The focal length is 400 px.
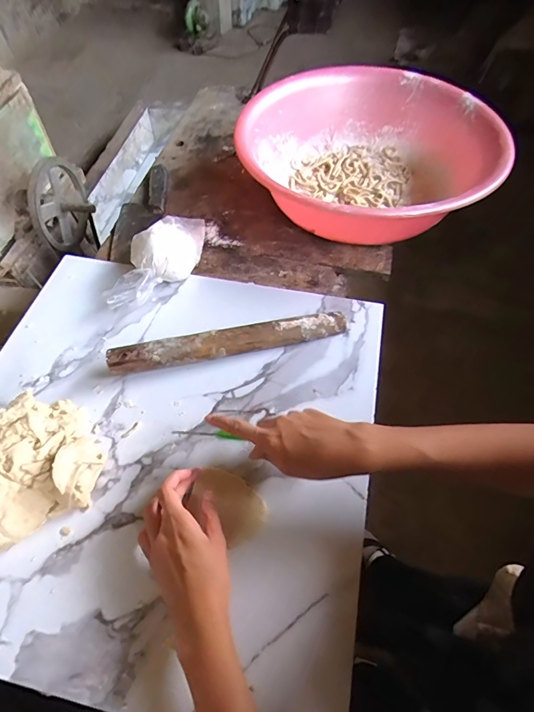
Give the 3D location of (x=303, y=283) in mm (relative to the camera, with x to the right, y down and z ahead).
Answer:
(56, -110, 611)

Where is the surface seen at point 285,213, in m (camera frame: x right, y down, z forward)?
(0.031, -0.233, 0.658)

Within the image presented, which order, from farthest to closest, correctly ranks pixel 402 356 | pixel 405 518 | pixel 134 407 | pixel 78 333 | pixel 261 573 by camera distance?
pixel 402 356, pixel 405 518, pixel 78 333, pixel 134 407, pixel 261 573

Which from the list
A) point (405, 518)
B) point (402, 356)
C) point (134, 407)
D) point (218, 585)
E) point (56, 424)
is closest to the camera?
point (218, 585)

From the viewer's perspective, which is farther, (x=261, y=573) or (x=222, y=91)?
(x=222, y=91)

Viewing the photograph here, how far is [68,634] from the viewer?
1.216 ft

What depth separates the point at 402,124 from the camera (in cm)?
75.9

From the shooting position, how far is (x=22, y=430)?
0.417m

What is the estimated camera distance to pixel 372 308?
564mm

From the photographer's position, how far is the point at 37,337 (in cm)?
54.8

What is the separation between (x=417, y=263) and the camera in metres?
1.512

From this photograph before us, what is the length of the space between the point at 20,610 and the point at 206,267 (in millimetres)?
478

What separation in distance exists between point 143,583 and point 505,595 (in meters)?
0.372

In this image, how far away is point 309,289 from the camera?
606mm

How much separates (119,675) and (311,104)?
0.850 meters

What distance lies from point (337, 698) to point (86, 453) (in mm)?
322

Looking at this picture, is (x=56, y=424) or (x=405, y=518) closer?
(x=56, y=424)

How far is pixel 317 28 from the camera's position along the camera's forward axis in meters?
0.605

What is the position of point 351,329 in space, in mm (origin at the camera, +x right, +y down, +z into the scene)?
(116, -36, 549)

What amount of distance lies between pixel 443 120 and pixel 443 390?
4.972 feet

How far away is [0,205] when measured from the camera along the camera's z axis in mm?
865

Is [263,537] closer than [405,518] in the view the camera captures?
Yes

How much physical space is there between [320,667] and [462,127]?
0.789 meters
